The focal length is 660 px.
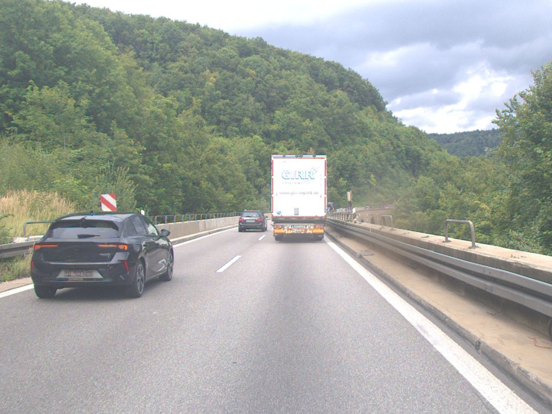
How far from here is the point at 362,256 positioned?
20.9m

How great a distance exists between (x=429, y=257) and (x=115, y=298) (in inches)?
227

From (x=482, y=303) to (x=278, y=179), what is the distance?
2053 centimetres

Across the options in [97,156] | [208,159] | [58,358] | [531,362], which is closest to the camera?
[531,362]

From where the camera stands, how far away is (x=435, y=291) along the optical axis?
11.3 m

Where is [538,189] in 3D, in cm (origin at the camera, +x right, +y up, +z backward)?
(821, 52, -2010)

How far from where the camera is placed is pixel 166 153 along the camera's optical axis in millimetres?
62579

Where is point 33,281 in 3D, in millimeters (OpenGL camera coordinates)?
(-3509, -1022, -9718)

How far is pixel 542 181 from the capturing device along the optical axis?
65.3ft

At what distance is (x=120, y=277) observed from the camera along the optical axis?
10102 mm

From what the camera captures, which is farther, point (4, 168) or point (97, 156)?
point (97, 156)

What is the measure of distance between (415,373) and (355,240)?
23.6m

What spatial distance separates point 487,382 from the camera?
603 centimetres

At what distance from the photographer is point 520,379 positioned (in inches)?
230

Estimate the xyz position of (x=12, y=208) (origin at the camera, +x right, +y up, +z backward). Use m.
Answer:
(-9.00, -0.04, -23.04)

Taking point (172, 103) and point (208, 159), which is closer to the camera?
point (172, 103)

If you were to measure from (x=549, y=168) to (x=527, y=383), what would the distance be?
516 inches

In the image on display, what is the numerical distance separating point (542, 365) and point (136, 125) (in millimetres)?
59275

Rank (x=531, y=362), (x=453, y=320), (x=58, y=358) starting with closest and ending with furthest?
1. (x=531, y=362)
2. (x=58, y=358)
3. (x=453, y=320)

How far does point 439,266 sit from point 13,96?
154ft

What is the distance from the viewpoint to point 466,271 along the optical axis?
388 inches

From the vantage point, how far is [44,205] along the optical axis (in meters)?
24.1

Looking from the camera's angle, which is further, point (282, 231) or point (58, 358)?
point (282, 231)
